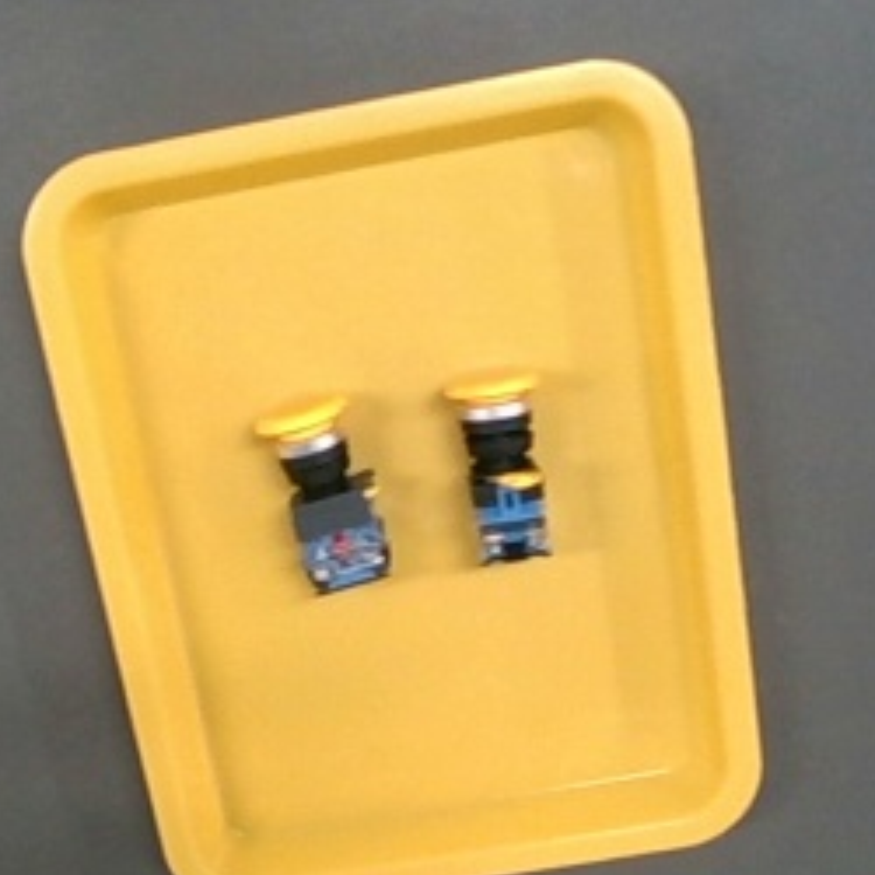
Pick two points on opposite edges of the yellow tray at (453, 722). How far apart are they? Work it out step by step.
Real size ~ 26.5 cm
Edges: (93, 552), (723, 437)
Size in pixels = sqrt((723 - 93)**2 + (552 - 437)**2) = 640 px
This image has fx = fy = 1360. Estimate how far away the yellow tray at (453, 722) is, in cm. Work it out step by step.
Distance = focal length * real size / size in pixels = 1360 * 26.5 / 640 = 56.3 cm
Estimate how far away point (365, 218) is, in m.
0.56
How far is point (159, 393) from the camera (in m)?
0.58
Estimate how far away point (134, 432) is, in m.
0.58
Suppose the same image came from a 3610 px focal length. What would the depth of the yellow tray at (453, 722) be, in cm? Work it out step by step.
Distance = focal length * real size / size in pixels = 3610 * 26.5 / 640 = 149.5 cm
